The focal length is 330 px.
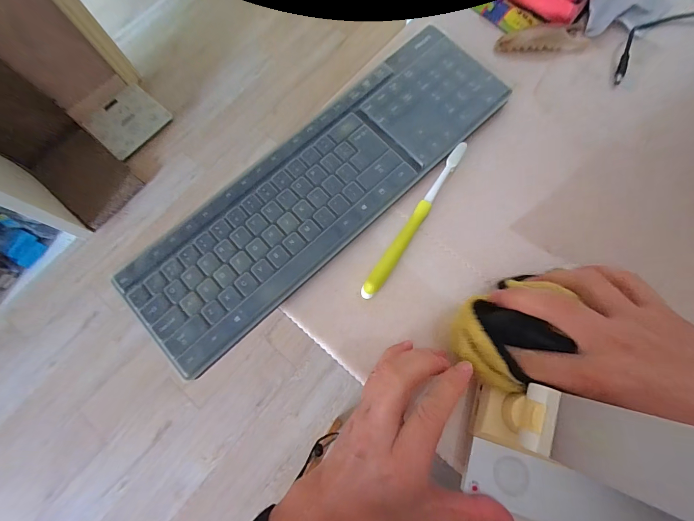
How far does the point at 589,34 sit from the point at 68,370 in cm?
148.2

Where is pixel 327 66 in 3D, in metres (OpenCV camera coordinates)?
(-0.081, -0.803, 1.361)

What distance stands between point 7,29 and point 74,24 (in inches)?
7.01

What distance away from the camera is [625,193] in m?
0.337

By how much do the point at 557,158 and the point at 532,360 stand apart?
8.85 inches

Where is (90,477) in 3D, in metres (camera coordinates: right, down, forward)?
(-0.762, 0.646, 0.978)

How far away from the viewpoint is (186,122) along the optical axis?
1.293 metres

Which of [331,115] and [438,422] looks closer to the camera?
[438,422]

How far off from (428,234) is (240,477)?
0.994 m

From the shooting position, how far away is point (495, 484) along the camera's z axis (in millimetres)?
252

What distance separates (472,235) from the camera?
12.89 inches

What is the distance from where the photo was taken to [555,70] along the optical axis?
375mm

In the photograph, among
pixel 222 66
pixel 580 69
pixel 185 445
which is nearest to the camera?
pixel 580 69

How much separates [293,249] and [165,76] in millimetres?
1373

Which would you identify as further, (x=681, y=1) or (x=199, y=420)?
(x=199, y=420)

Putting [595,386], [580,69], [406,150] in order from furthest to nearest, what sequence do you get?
[580,69], [406,150], [595,386]

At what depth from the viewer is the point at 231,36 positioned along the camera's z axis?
4.148 ft

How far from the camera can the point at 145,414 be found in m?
1.012

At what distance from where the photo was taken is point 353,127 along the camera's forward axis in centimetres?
33.4

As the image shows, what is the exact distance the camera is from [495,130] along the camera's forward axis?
356 mm

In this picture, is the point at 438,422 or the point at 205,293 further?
the point at 205,293

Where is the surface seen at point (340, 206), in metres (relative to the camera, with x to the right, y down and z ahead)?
(-0.006, -0.052, 0.313)

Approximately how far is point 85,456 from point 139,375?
0.871 feet
